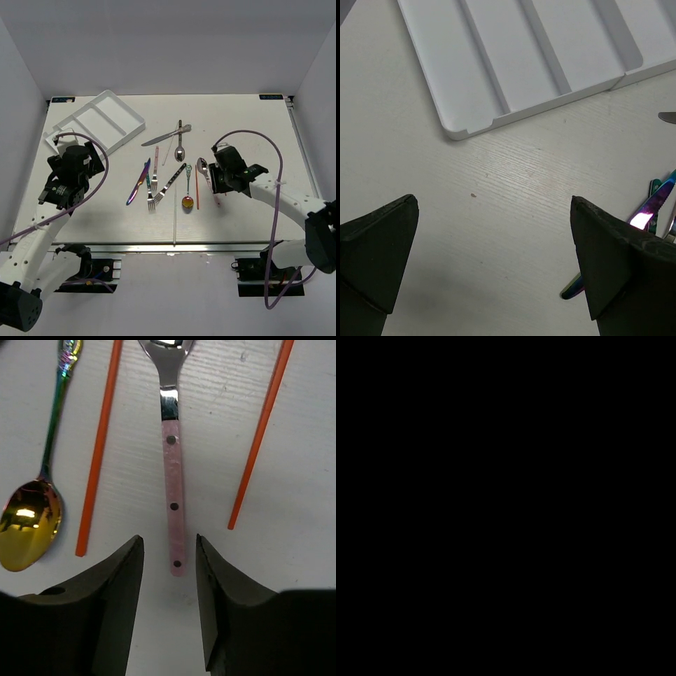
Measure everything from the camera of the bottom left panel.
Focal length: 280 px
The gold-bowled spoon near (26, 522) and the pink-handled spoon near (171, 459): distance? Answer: 11 centimeters
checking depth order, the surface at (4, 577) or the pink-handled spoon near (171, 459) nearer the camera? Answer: the pink-handled spoon near (171, 459)
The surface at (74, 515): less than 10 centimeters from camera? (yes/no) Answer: no
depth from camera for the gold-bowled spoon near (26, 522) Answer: 19 centimeters
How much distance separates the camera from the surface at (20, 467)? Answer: 21 centimeters
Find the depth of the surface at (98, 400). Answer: 19 centimeters
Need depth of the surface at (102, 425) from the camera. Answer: 19 centimeters
